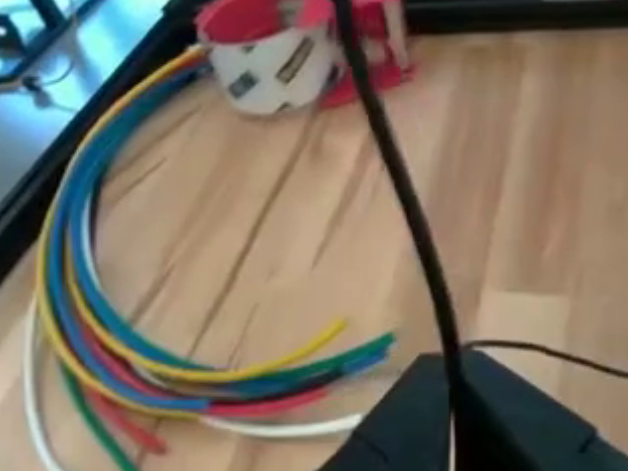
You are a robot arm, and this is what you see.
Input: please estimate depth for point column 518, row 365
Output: The depth is 26.0cm.
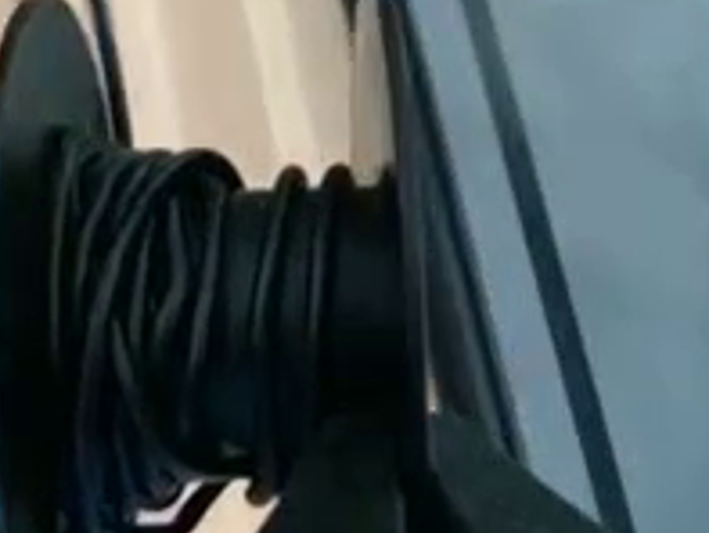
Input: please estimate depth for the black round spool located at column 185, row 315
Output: The depth is 11.6cm.
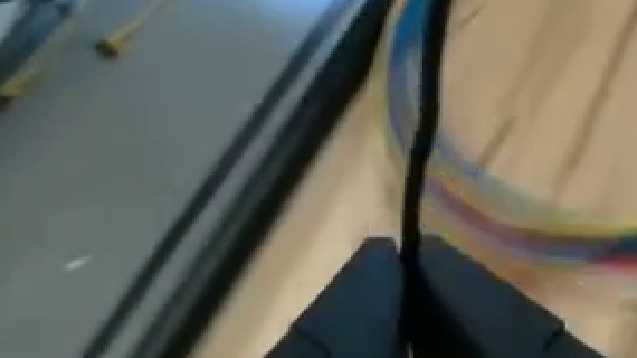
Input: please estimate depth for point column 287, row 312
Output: The depth is 34.6cm.
